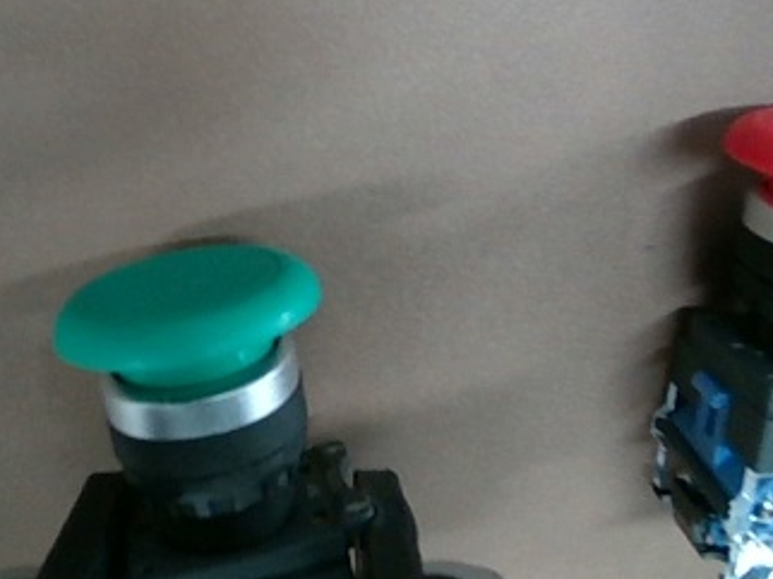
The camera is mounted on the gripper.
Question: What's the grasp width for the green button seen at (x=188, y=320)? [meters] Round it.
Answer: approx. 0.03 meters

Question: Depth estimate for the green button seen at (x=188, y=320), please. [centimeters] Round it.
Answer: approx. 13 centimeters

